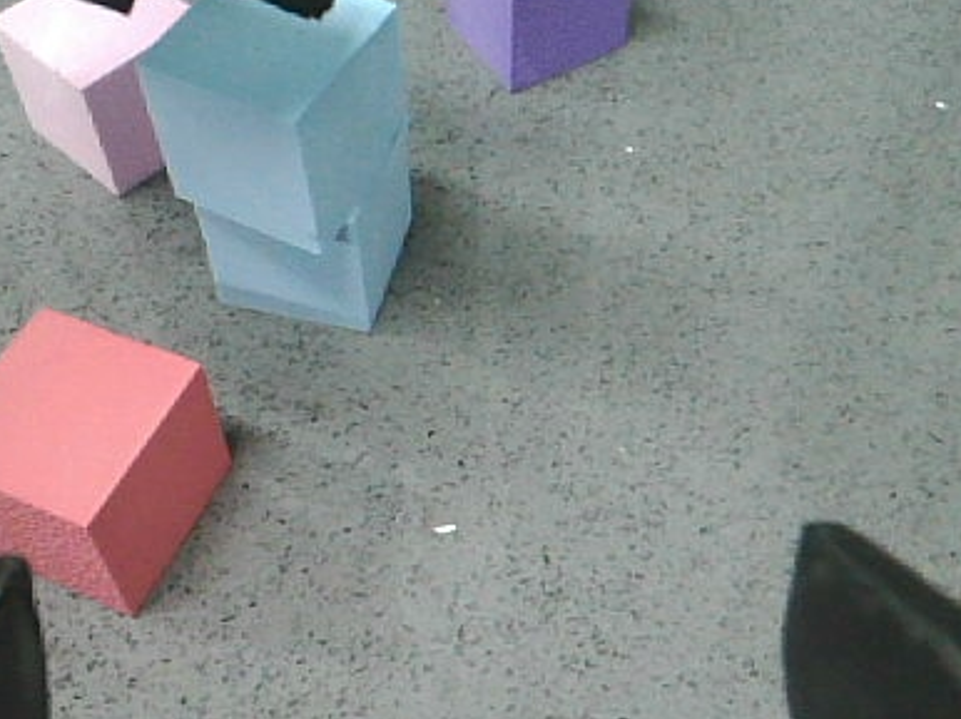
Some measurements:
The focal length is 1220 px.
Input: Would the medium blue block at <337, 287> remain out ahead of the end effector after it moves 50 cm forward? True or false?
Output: false
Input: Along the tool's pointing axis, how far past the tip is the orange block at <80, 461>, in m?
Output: It's 0.217 m.
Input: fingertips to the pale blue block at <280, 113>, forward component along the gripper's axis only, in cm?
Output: The pale blue block at <280, 113>: 25.1 cm.
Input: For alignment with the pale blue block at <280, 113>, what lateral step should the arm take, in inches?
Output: About 1.6 in left.
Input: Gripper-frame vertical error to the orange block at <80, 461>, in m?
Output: Shift 0.098 m down.
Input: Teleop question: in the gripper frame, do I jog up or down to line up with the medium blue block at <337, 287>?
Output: Shift down.
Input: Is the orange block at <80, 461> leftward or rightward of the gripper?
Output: From what I can see, left.
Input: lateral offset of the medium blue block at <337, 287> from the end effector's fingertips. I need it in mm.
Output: 29 mm left, approximately.
